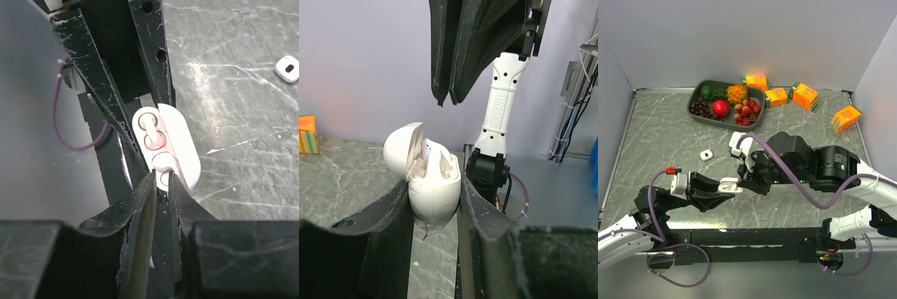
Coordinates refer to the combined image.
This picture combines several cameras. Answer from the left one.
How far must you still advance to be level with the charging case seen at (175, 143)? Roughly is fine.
roughly 0.03 metres
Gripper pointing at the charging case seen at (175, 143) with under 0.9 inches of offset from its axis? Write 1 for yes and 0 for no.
1
